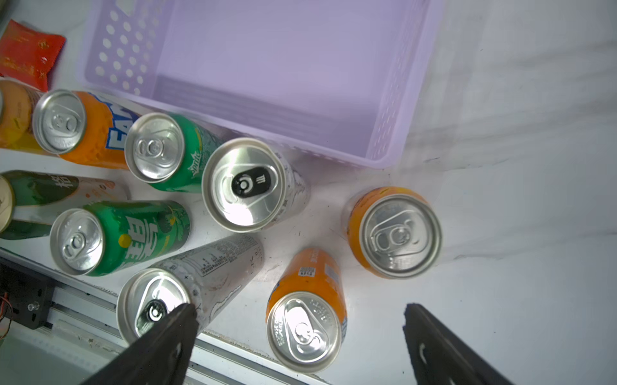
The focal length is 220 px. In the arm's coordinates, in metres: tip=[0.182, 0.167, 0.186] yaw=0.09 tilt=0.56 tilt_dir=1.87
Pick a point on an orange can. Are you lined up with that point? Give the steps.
Orange can: at (305, 310)
Going straight down, the gripper lands at: (315, 264)
Error right in the image ~ -0.005 m
Error up in the image ~ -0.022 m
Image right, in the arm's axes = (cos(yaw), sin(yaw)) = (cos(0.09), sin(0.09)) = (0.996, 0.090)
Image up, in the arm's axes = (-sin(yaw), cos(yaw)) = (-0.090, 0.996)
Move = error right * image right + error up * image up = -0.005 * (0.996, 0.090) + (-0.022) * (-0.090, 0.996) = (-0.003, -0.022) m
Goal = tip + move = (0.182, 0.167) + (-0.003, -0.022) = (0.179, 0.145) m
Distance to move = sqrt((-0.003)**2 + (-0.022)**2) = 0.022 m
Lined up (within 0.02 m)? 0.022 >= 0.02, so no
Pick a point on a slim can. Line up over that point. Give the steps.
Slim can: at (204, 276)
Going straight down, the gripper lands at: (315, 264)
Error right in the image ~ -0.076 m
Error up in the image ~ -0.001 m
Image right, in the arm's axes = (cos(yaw), sin(yaw)) = (cos(0.09), sin(0.09)) = (0.996, 0.090)
Image up, in the arm's axes = (-sin(yaw), cos(yaw)) = (-0.090, 0.996)
Move = error right * image right + error up * image up = -0.076 * (0.996, 0.090) + (-0.001) * (-0.090, 0.996) = (-0.076, -0.008) m
Goal = tip + move = (0.182, 0.167) + (-0.076, -0.008) = (0.106, 0.159) m
Distance to move = sqrt((-0.076)**2 + (-0.008)**2) = 0.076 m
Lined up already (within 0.02 m)? 0.076 >= 0.02, so no
